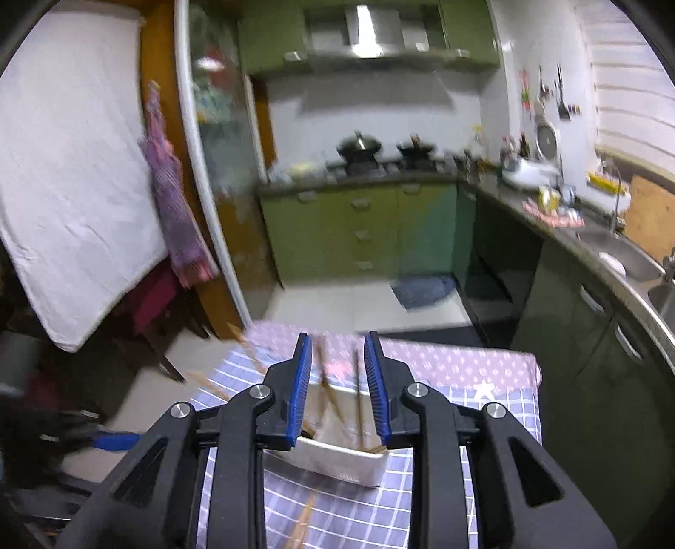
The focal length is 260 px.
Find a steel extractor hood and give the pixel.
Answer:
(374, 29)

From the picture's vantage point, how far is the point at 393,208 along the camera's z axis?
1.595 m

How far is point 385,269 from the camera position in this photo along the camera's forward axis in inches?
72.77

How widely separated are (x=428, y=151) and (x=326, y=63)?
3.009ft

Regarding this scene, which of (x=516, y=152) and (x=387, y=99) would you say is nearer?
(x=516, y=152)

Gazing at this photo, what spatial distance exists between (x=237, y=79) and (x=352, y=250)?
1420 millimetres

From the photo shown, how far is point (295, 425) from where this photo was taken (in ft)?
0.218

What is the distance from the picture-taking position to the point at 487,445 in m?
0.053

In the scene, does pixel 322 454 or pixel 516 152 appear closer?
pixel 322 454

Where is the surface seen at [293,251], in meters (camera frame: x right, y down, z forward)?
(-0.305, -0.163, 1.808)

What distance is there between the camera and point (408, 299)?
173.7cm

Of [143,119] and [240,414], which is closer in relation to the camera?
[240,414]

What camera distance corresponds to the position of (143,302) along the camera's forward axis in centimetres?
107.3

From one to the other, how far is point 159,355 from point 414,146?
198.2 cm

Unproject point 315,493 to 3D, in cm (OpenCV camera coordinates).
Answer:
(-2.8, 28.5, 25.3)

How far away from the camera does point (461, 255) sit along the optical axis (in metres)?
1.569

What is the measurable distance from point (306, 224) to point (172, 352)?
1.288m

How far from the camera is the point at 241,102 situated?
1346 mm
